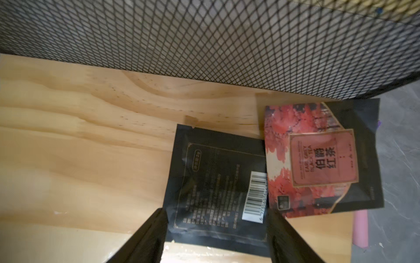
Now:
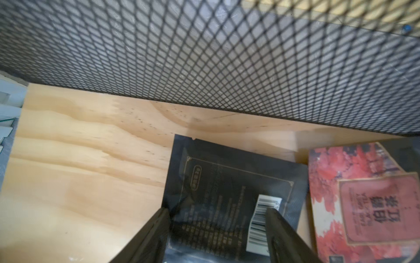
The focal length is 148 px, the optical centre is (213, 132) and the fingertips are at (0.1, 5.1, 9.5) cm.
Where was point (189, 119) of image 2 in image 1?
[159, 87]
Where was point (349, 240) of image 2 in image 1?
[294, 183]
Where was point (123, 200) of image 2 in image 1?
[103, 160]
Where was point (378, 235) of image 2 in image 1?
[317, 179]
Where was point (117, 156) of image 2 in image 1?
[93, 122]
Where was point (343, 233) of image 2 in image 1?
[290, 178]
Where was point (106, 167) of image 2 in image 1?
[83, 132]
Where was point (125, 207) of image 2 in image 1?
[106, 166]
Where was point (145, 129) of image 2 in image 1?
[118, 97]
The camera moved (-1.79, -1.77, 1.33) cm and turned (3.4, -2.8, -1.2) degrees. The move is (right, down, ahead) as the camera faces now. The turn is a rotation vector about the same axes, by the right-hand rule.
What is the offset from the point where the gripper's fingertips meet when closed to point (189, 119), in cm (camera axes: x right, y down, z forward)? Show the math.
Same point in image 1: (159, 87)
Lens distortion: small, but non-square pixels can throw off triangulation
Depth by eye ≈ 10.1 cm
Right of the camera = (x - centre x) · depth / focal length = (189 - 213) · 10.1 / 148 = -1.6 cm
Down from the camera = (y - centre y) · depth / focal length = (119 - 132) · 10.1 / 148 = -0.9 cm
From the fingertips = (right, down, depth) - fingertips = (-1.6, -0.9, 10.1) - (0.1, 5.1, 9.5) = (-1.7, -6.0, 0.6) cm
If I closed now, would that point be between the fingertips? no
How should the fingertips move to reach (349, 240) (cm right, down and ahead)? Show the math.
Same point in image 1: (294, 183)
Lens distortion: small
Corrected for the turn = (294, 183) rotated by (-3.4, 2.8, 1.2) degrees = (304, 197)
Shift in x = 304 - 349 = -45 px
Pixels from centre = 304 - 213 = 91 px
Depth = (focal length · move right - pixels from centre · move ahead) / shift = (148 · (-1.79) - 91 · 1.33) / (-45) = (-264.92 - 121.03) / (-45) = -385.95 / (-45) = 8.6 cm
Right of the camera ≈ 7.9 cm
Down from the camera ≈ 5.9 cm
From the fingertips = (right, down, depth) - fingertips = (7.9, 5.9, 8.6) - (0.1, 5.1, 9.5) = (7.8, 0.8, -0.9) cm
If I closed now, would that point be between the fingertips? no
